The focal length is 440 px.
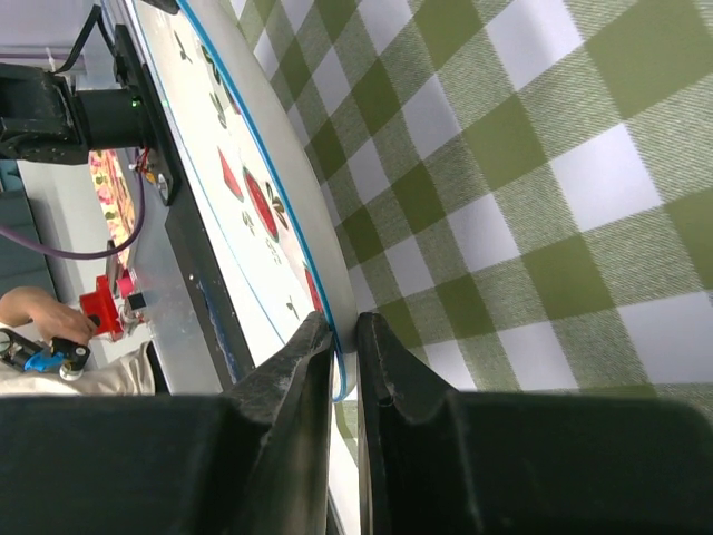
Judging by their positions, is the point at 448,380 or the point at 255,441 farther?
the point at 448,380

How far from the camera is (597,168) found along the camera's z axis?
0.413 ft

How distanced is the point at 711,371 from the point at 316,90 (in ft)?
0.65

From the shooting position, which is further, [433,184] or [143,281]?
[143,281]

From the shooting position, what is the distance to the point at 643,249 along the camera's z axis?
12.2 centimetres

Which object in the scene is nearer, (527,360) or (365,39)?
(527,360)

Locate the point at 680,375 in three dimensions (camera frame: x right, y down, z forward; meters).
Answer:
(0.092, 0.031, 0.122)

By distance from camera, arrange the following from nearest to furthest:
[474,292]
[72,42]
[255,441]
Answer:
[255,441]
[474,292]
[72,42]

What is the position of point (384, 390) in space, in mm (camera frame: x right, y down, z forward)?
(6, 23, 79)

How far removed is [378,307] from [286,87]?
0.442 ft

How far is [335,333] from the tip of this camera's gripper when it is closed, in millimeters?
16

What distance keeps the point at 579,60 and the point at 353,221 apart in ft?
0.43

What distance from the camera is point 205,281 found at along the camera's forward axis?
47.7cm

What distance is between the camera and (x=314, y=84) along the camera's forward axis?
22.7 centimetres

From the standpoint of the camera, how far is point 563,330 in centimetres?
14.8

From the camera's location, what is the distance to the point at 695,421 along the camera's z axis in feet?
0.10

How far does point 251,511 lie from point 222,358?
1.537 ft

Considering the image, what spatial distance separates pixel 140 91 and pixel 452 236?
17.12 inches

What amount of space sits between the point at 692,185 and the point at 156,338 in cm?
88.3

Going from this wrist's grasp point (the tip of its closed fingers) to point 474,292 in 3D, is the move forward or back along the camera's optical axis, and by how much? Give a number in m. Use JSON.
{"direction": "forward", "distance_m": 0.026}

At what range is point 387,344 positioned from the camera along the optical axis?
10.6 cm

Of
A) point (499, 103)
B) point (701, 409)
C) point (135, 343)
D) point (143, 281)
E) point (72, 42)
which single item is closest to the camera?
point (701, 409)

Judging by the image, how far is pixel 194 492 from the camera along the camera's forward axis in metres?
0.03

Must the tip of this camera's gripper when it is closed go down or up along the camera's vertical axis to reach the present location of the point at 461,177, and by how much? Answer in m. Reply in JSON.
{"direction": "up", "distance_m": 0.051}

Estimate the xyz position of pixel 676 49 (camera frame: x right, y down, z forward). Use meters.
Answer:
(0.078, -0.052, 0.104)

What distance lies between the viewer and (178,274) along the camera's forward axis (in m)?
0.57

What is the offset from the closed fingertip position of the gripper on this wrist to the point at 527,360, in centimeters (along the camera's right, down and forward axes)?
(6.8, 1.8, 1.4)
